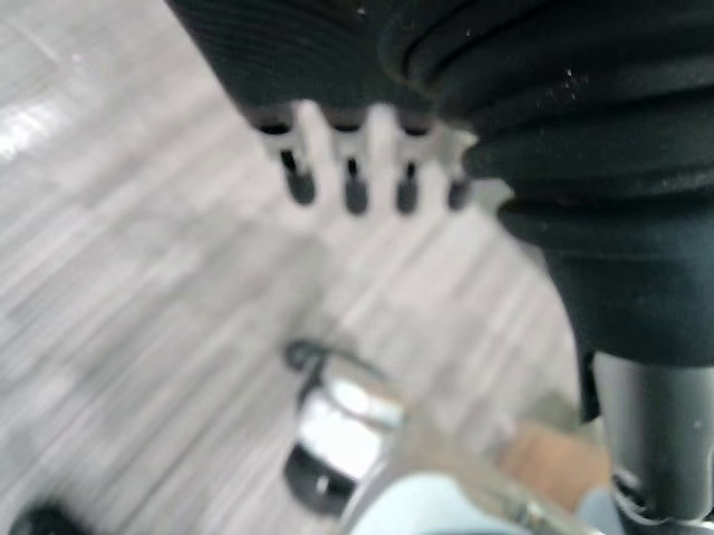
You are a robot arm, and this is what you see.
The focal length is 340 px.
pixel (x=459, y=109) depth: 6.1 cm.
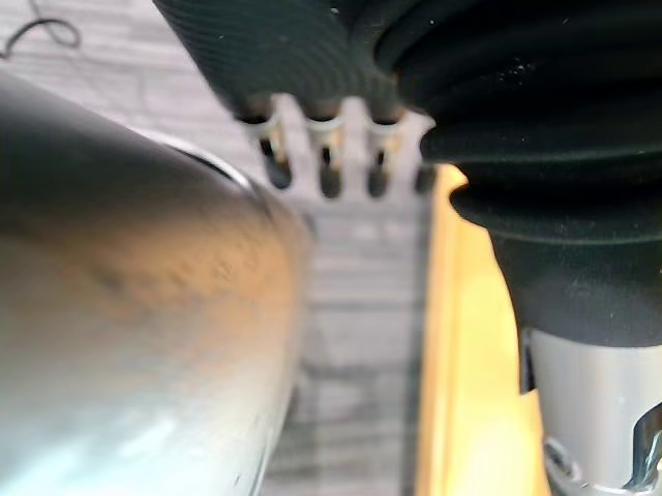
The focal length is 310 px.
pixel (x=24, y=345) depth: 6.0 cm.
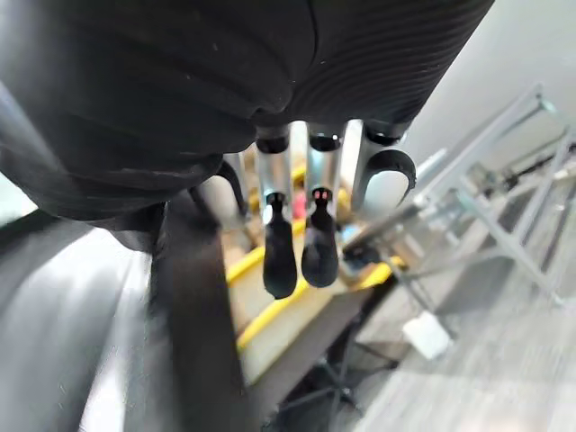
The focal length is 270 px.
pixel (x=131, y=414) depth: 10.0 cm.
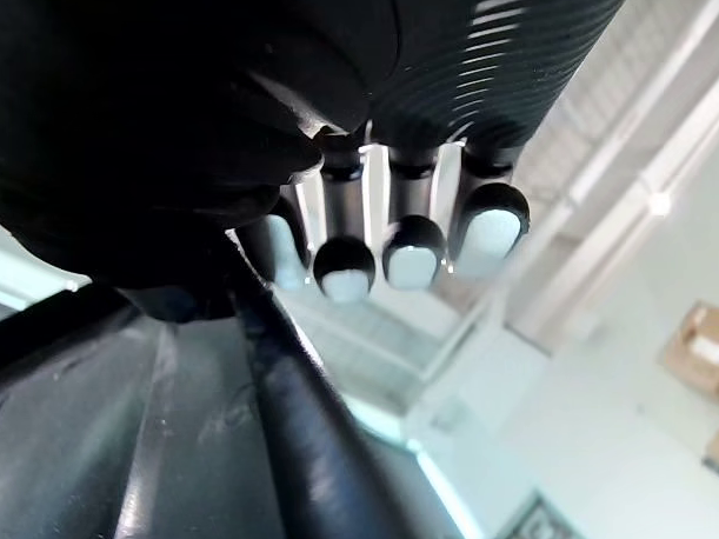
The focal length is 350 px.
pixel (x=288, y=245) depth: 10.9 cm.
